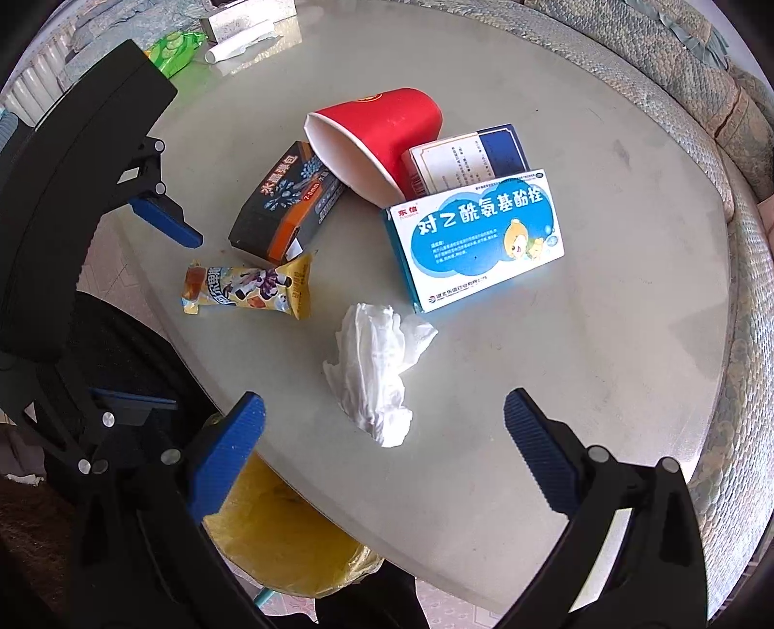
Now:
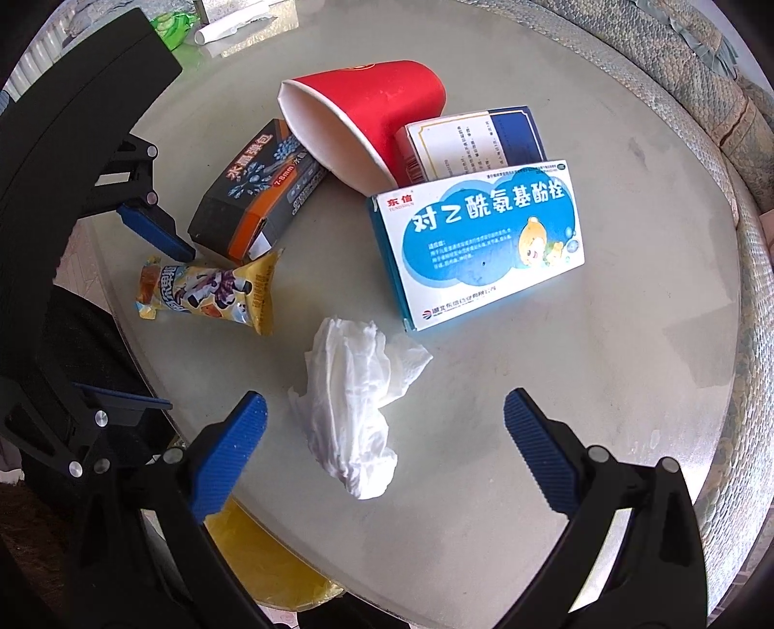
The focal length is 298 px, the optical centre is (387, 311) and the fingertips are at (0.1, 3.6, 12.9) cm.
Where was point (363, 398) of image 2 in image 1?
[384, 362]
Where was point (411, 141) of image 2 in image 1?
[414, 161]
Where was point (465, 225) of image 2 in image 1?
[459, 228]
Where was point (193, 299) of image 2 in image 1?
[241, 292]
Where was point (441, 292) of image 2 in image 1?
[442, 281]
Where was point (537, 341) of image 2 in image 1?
[526, 322]
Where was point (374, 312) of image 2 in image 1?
[391, 298]
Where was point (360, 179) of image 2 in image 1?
[375, 194]
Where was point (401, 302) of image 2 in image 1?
[411, 290]
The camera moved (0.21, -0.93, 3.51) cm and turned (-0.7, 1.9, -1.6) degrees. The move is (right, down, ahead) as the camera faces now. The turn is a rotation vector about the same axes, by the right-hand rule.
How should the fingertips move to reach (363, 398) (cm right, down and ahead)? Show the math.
Match in image 1: (384, 362)
Lens distortion: small
With the camera's turn undone = (384, 362) rotated by (0.7, -1.9, 1.6) degrees = (373, 358)
Shift in y = 358 − 398 = -40 px
Pixels from centre = 358 − 311 = 47 px
Depth = (focal length × move down − pixels from centre × move ahead) ÷ shift = (298 × (-0.93) − 47 × 3.51) ÷ (-40) = (-277.14 − 164.97) ÷ (-40) = -442.11 ÷ (-40) = 11.1 cm
Right of the camera ≈ -0.9 cm
Down from the camera ≈ 3.4 cm
From the fingertips = (right, down, depth) − fingertips = (-0.9, 3.4, 11.1) − (0.1, 3.6, 12.9) = (-1.0, -0.2, -1.8) cm
Between the fingers? yes
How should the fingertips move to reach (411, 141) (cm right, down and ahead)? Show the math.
Match in image 1: (414, 161)
Lens distortion: too large to triangulate
Depth ≈ 12.4 cm
Right of the camera ≈ 1.1 cm
Down from the camera ≈ -8.0 cm
From the fingertips = (right, down, depth) − fingertips = (1.1, -8.0, 12.4) − (0.1, 3.6, 12.9) = (1.0, -11.6, -0.5) cm
Between the fingers? no
